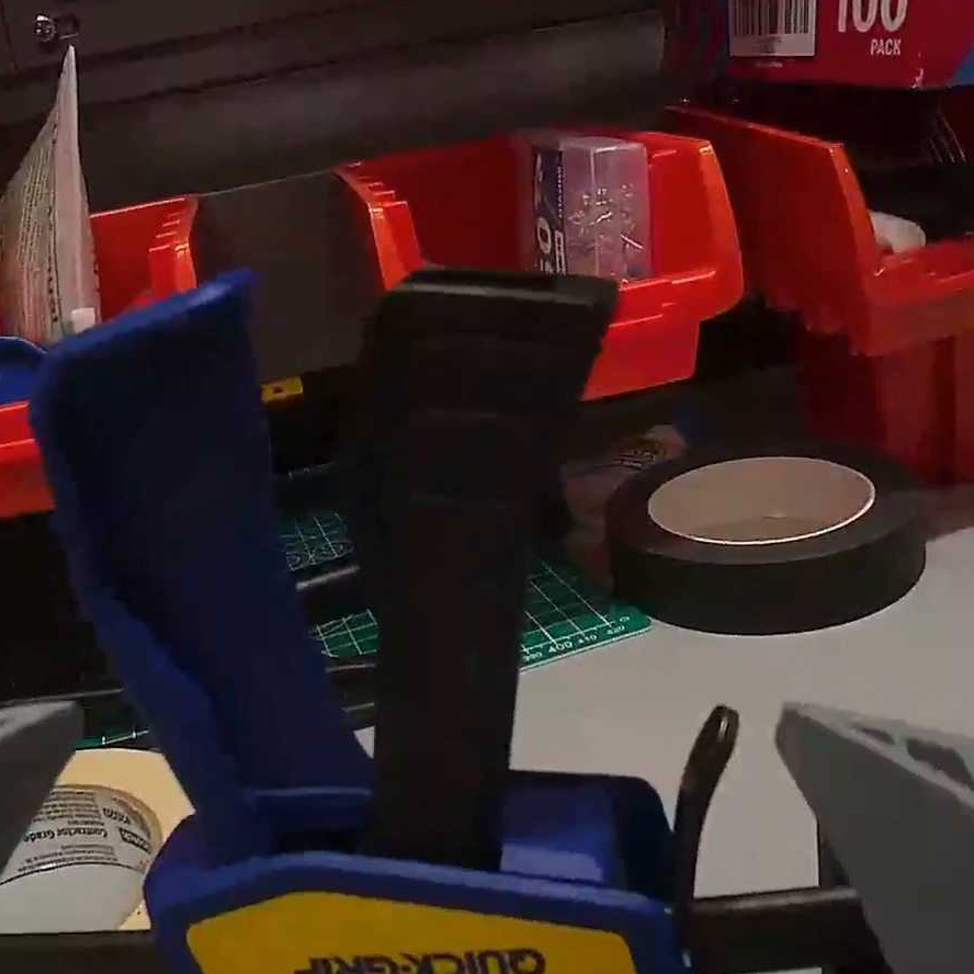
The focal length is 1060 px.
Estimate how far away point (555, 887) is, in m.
0.132
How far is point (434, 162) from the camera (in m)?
0.428
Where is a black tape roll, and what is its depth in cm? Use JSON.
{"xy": [792, 538], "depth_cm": 34.3}
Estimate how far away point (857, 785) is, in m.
0.096
